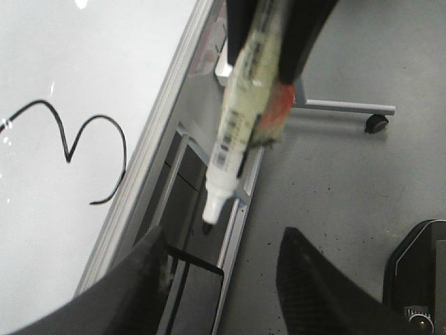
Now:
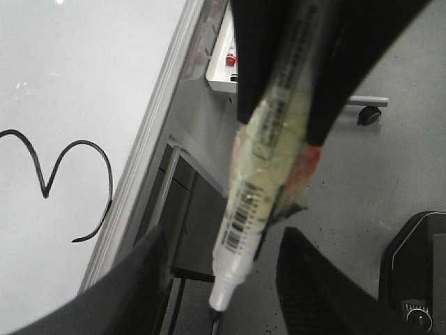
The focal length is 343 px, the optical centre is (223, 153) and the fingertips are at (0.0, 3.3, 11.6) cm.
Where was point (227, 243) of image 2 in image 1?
[217, 162]
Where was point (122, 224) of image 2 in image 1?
[134, 193]
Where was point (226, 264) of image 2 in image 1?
[216, 180]
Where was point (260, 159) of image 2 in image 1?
[242, 90]
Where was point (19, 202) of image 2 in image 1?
[46, 165]
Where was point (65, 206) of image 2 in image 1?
[84, 172]
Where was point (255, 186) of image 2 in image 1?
[238, 112]
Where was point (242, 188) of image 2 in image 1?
[228, 116]
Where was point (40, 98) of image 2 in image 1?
[67, 75]
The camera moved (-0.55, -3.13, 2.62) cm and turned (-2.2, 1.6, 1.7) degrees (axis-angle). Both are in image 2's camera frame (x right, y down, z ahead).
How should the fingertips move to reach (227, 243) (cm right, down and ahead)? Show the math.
Match in image 1: (217, 162)
Lens distortion: small
Corrected for the turn = (217, 162) rotated by (2.2, -1.6, -1.7) degrees = (207, 149)
Shift in y = 149 - 243 = -94 px
Pixels from centre = 149 - 153 = -4 px
Depth = (focal length * move down - pixels from centre * move ahead) / shift = (343 * (-3.13) - (-4) * 2.62) / (-94) = (-1073.59 - (-10.48)) / (-94) = -1063.11 / (-94) = 11.3 cm
Right of the camera = (x - centre x) * depth / focal length = (227 - 223) * 11.3 / 343 = 0.1 cm
Down from the camera = (y - centre y) * depth / focal length = (243 - 153) * 11.3 / 343 = 3.0 cm
Offset = (right, down, depth) - fingertips = (0.1, 3.0, 11.3) - (0.0, 3.3, 11.6) = (0.1, -0.3, -0.3) cm
Would closing now pinch that exact spot? yes
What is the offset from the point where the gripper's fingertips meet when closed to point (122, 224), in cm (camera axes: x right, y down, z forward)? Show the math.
Match in image 1: (134, 193)
Lens distortion: small
Corrected for the turn = (134, 193) rotated by (2.2, -1.6, -1.7) degrees = (125, 183)
Shift in y = 183 - 224 = -41 px
Pixels from centre = 183 - 153 = 30 px
Depth = (focal length * move down - pixels from centre * move ahead) / shift = (343 * (-3.13) - 30 * 2.62) / (-41) = (-1073.59 - 78.6) / (-41) = -1152.19 / (-41) = 28.1 cm
Right of the camera = (x - centre x) * depth / focal length = (122 - 223) * 28.1 / 343 = -8.3 cm
Down from the camera = (y - centre y) * depth / focal length = (224 - 153) * 28.1 / 343 = 5.8 cm
Offset = (right, down, depth) - fingertips = (-8.3, 5.8, 28.1) - (0.0, 3.3, 11.6) = (-8.3, 2.5, 16.5) cm
Would closing now pinch that exact spot? no
